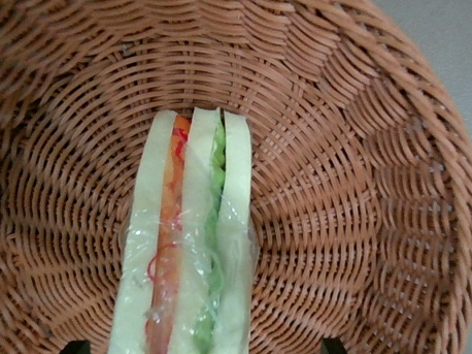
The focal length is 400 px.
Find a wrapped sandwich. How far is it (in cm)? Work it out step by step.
Pixel: (186, 272)
Opposite edges: (122, 262), (252, 284)
Size in pixels = √((252 − 122)² + (284 − 262)²) = 132 px
True size ≈ 5.2 cm
Distance = focal length × true size ÷ size in pixels = 400 × 5.2 ÷ 132 = 15.8 cm
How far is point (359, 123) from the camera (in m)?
0.204
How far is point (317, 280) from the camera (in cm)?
23.2
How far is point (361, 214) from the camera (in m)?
0.223
